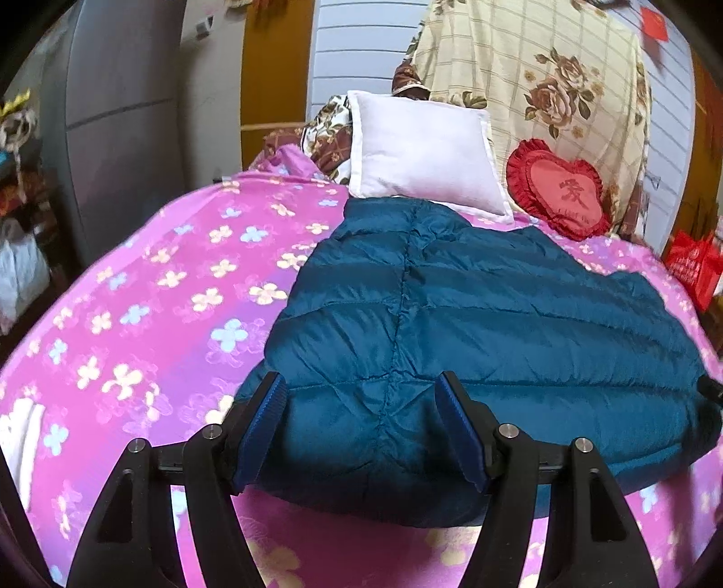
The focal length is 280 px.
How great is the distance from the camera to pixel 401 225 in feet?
0.867

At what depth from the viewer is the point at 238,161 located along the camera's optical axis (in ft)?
3.659

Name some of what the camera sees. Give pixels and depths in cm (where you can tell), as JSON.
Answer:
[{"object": "white pillow", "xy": [425, 154], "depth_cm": 56.7}, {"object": "red heart cushion", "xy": [561, 190], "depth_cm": 67.7}, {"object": "pink flowered bed cover", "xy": [149, 290], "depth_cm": 28.3}, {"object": "floral cream blanket", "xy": [542, 82]}]

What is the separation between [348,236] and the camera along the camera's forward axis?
254 mm

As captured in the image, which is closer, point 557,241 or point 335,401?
point 335,401

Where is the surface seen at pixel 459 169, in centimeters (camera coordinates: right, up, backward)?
(23.1, 31.5, -57.5)

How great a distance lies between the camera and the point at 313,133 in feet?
2.352

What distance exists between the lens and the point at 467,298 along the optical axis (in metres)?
0.183

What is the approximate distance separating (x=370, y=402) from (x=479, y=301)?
103 mm

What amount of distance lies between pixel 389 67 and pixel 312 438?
1.120m

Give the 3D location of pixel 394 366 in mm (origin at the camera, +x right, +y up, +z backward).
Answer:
(17, -34, -147)

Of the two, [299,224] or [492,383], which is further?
[299,224]

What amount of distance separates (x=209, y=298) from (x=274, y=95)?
1.053m

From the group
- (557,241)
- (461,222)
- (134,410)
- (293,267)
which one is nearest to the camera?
(134,410)

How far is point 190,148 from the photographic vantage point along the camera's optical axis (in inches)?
43.68

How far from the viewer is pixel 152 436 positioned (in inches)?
5.91

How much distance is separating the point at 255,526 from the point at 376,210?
0.967 feet

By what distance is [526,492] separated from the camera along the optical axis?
46 mm
